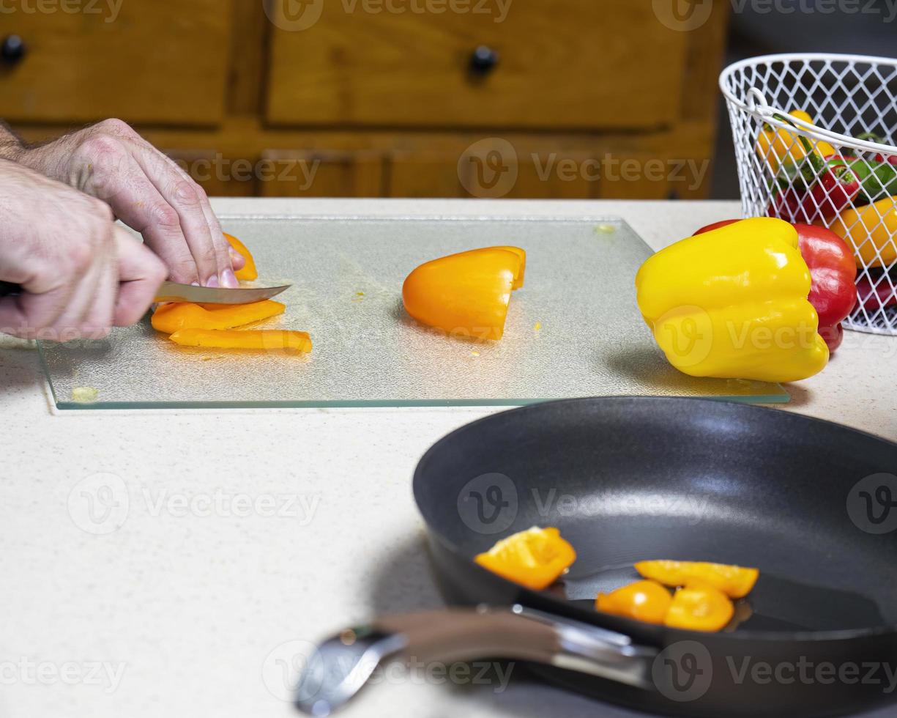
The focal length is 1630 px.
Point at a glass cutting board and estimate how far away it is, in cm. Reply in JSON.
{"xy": [389, 345], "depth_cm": 90.6}
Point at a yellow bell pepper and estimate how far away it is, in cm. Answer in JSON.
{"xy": [734, 303], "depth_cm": 84.8}
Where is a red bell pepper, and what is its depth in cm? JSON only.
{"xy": [824, 276], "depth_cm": 88.3}
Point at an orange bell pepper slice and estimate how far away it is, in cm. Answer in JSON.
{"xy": [244, 338], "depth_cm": 89.0}
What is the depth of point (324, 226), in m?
1.089
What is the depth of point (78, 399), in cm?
82.4
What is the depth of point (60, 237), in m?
0.808
